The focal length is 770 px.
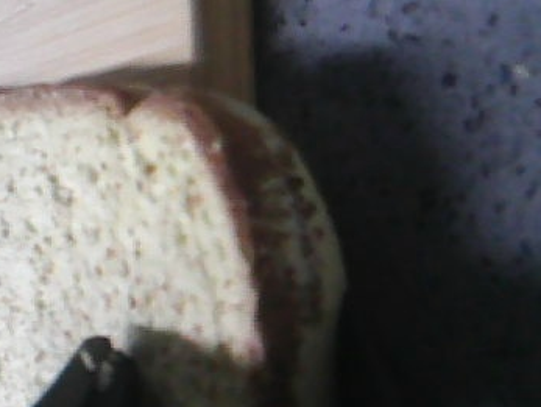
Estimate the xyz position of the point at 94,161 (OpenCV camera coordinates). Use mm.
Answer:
(-31, -8, 135)

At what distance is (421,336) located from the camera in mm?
129

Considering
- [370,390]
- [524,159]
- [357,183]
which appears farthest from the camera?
[357,183]

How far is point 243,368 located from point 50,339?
0.219 ft

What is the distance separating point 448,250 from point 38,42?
0.12 meters

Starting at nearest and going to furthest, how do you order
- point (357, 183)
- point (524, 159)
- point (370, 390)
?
point (370, 390) < point (524, 159) < point (357, 183)

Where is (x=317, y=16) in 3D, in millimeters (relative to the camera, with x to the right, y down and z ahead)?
(9, -35, 144)

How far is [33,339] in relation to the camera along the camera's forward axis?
0.15 metres

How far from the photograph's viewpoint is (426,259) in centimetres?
12.8

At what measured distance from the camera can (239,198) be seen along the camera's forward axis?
10.4 centimetres

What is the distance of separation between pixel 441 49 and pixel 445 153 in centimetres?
1.7

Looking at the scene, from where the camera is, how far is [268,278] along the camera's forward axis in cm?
9.8

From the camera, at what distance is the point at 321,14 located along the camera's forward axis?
0.14m

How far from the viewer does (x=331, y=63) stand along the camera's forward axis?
14.1cm

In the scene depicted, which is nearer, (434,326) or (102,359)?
(102,359)

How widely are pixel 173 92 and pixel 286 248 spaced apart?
35 mm

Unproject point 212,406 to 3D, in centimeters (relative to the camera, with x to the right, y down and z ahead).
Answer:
(-0.7, 2.5, 9.7)

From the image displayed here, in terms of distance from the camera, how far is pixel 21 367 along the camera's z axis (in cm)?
15.7

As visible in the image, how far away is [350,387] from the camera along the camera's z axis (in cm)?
9.8

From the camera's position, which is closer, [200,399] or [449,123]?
[200,399]

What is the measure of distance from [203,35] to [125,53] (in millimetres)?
24

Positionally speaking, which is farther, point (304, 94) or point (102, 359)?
point (304, 94)
